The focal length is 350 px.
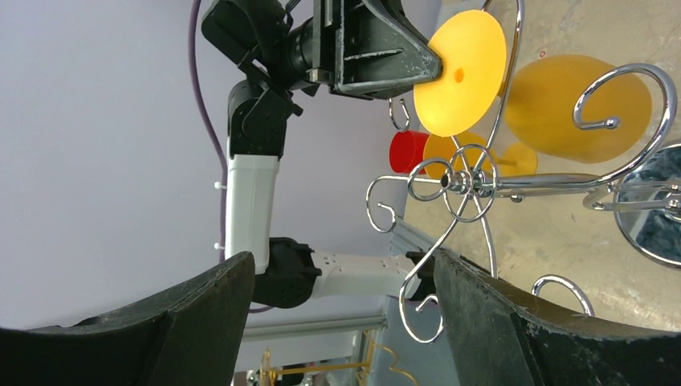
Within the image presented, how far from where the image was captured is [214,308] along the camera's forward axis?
101 mm

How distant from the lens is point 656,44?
41.6 centimetres

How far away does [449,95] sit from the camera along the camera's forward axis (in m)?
0.218

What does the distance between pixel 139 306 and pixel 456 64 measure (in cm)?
20.7

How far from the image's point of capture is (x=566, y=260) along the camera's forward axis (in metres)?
0.505

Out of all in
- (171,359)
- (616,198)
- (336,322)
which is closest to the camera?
(171,359)

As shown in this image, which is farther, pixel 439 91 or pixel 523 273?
pixel 523 273

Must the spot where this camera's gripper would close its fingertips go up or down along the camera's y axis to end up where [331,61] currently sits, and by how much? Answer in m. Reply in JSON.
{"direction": "up", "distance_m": 0.138}

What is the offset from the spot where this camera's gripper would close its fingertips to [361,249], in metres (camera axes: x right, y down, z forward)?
(0.042, 0.112, 0.784)

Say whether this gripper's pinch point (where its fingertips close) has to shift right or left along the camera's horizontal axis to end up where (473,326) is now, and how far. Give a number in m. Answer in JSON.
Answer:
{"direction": "right", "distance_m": 0.039}

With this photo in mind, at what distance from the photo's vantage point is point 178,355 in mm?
80

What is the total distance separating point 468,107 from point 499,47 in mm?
35

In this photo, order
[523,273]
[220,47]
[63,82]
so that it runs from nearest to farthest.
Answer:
[220,47] → [523,273] → [63,82]

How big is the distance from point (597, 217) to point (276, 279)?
0.446 meters

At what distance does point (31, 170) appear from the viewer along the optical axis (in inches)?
24.91

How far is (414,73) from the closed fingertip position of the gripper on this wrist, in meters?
0.151

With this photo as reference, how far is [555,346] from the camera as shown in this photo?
0.203 feet

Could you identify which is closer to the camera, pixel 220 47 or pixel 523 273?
pixel 220 47

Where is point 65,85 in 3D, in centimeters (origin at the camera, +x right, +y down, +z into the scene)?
(-50.8, -20.2, 62.1)

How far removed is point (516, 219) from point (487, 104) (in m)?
0.457

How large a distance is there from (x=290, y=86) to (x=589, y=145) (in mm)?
278

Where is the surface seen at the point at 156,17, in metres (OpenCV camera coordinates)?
(-0.356, -0.336, 0.643)

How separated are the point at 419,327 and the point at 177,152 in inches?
26.33

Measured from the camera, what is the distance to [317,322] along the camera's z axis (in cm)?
93.2

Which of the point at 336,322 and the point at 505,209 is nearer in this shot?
the point at 505,209

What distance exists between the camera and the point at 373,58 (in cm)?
26.2

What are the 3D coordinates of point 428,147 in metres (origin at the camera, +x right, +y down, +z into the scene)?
(0.130, -0.080, 0.558)
